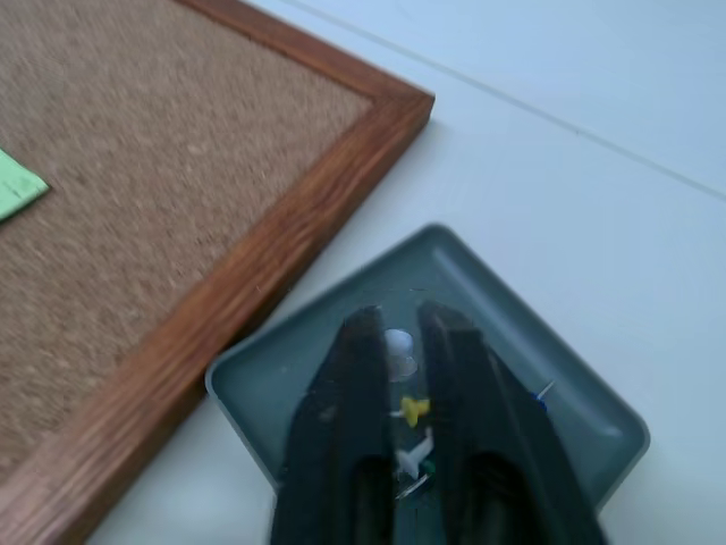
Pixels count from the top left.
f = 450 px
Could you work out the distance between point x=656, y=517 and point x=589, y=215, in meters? Best guess: 0.105 meters.
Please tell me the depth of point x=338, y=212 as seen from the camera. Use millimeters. Around 150 millimeters.
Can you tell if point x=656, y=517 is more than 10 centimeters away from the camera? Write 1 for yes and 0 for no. 1
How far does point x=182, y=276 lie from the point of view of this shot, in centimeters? 13.1 centimeters, roughly.
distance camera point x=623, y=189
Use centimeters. Roughly 18.6 centimeters.
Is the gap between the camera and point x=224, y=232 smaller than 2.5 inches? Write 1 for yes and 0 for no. 0
